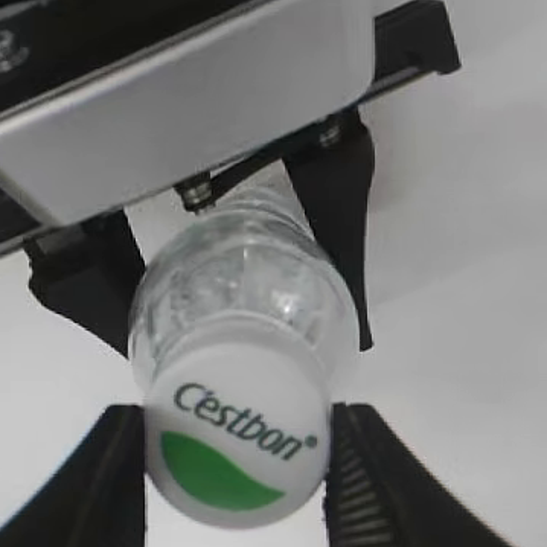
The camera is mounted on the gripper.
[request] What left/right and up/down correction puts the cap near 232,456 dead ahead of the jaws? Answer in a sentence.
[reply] Pointing the fingers straight at the cap near 232,456 calls for a shift of 1 millimetre left and 3 millimetres up.
